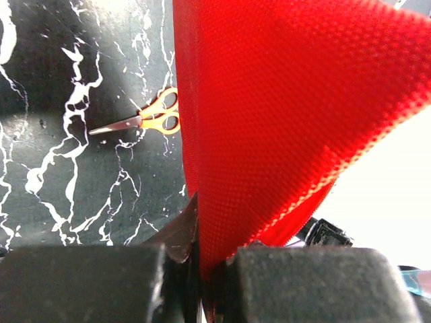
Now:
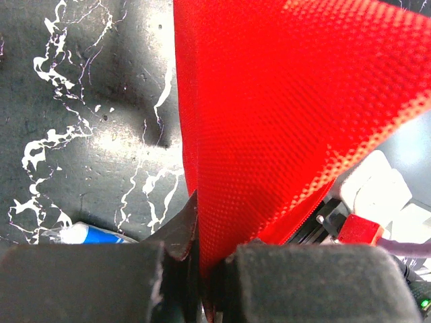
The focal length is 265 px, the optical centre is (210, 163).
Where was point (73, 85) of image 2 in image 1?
out of view
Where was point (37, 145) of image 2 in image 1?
out of view
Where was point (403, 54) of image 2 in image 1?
moved
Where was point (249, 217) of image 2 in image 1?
moved
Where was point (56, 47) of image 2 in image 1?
out of view
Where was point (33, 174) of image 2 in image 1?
out of view
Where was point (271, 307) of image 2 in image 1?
on the gripper
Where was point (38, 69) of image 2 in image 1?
out of view
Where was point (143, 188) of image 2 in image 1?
[26, 188]
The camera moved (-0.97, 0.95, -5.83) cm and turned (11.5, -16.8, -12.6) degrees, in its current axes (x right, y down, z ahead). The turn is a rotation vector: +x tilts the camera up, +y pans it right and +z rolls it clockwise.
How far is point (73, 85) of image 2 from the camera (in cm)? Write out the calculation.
Same point in image 1: out of view, so can't triangulate
Depth by eye ≈ 21.4 cm
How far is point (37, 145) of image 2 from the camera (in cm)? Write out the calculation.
Same point in image 1: out of view, so can't triangulate
Depth by eye ≈ 22.0 cm
